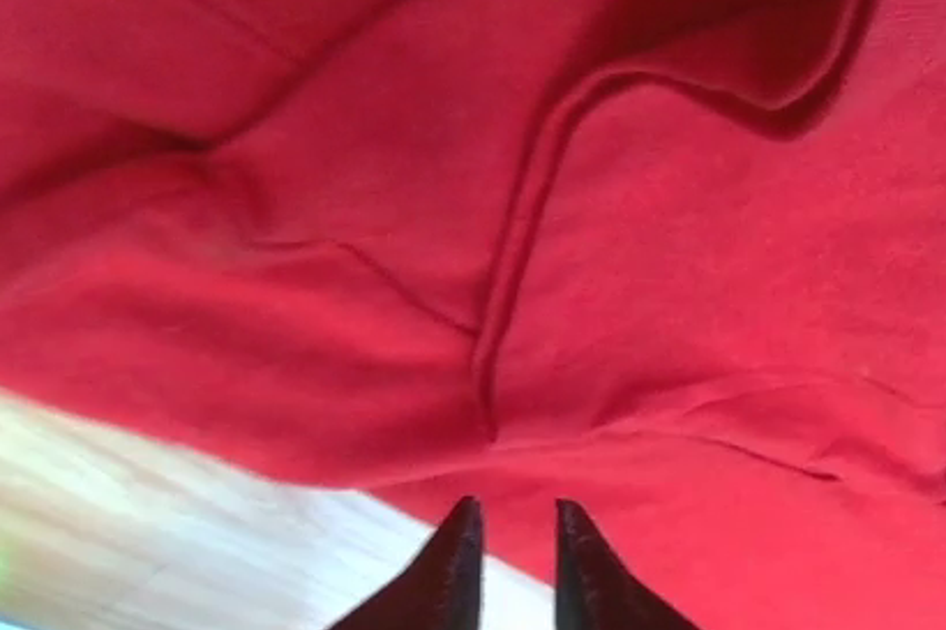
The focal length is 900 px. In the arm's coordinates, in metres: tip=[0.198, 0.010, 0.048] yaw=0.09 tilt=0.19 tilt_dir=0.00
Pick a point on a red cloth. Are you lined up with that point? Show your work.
Red cloth: at (762, 199)
Spot straight below the gripper: (491, 401)
Gap right in the image ≈ 0.046 m
Gap up in the image ≈ 0.037 m
Image right, in the arm's axes = (cos(yaw), sin(yaw)) = (cos(0.09), sin(0.09)) = (0.996, 0.090)
Image up, in the arm's axes = (-sin(yaw), cos(yaw)) = (-0.090, 0.996)
Move = gap right × image right + gap up × image up = 0.046 × (0.996, 0.090) + 0.037 × (-0.090, 0.996) = (0.042, 0.041) m
Goal = tip + move = (0.198, 0.010) + (0.042, 0.041) = (0.240, 0.051) m
Distance to move = √(0.042² + 0.041²) = 0.059 m
Lined up (within 0.02 m)? 0.059 ≥ 0.02, so no
